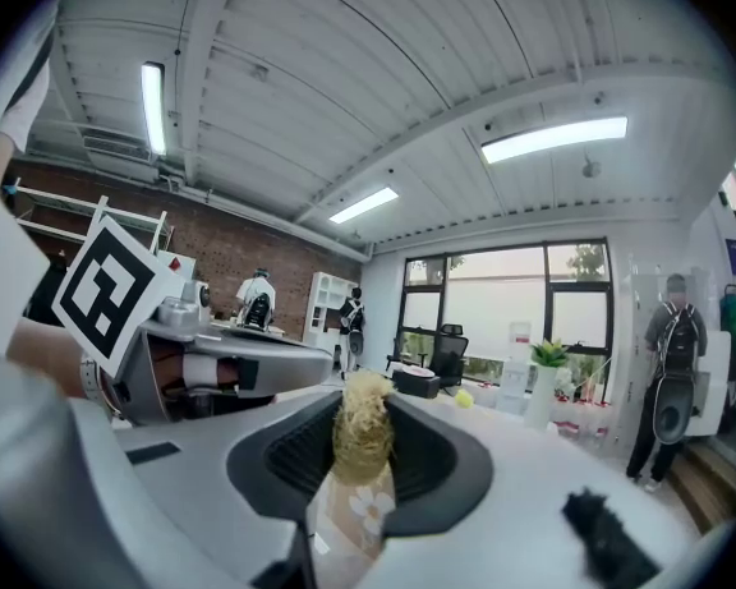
Q: Say how far the surface at (353,168) is from the surface at (286,206). Give it in m.
A: around 1.68 m
Q: Give me the depth of the surface at (286,206). Give it in m.
A: around 3.21 m
Q: How far is the surface at (262,217) from me, looking through this camera? Give it in m.
A: around 2.88 m
Q: So how far is the surface at (224,215) from the surface at (404,304)? Give it in m.
A: around 3.84 m
Q: Seen from the camera, which is farther off, the surface at (230,231) or the surface at (291,153)?
A: the surface at (230,231)
Q: Calculate the distance from the surface at (230,231) to the surface at (291,153). Give it in m.
A: around 1.78 m
Q: Depth order question: does the surface at (353,168) come after the surface at (224,215) going away from the camera?
A: no
Q: camera to the surface at (404,304) distance pls
Give it in m.
A: around 4.04 m
